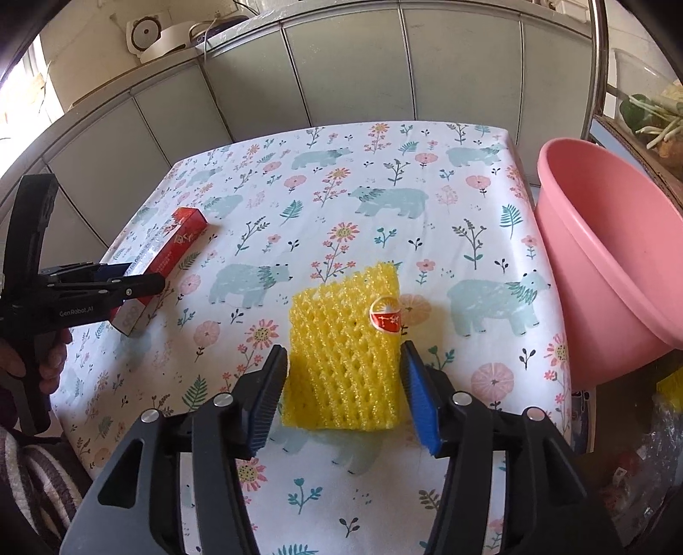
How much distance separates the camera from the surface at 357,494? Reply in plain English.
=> The camera is separated from the surface at 357,494 by 9.0 centimeters.
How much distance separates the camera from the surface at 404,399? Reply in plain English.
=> The camera is separated from the surface at 404,399 by 11.1 centimeters.
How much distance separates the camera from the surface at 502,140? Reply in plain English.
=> The camera is separated from the surface at 502,140 by 21.5 centimeters.
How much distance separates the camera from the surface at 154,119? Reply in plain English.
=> The camera is separated from the surface at 154,119 by 57.5 centimeters.
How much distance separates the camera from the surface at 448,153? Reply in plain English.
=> The camera is separated from the surface at 448,153 by 22.9 centimeters.
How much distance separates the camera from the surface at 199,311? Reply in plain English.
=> The camera is separated from the surface at 199,311 by 17.5 centimeters.
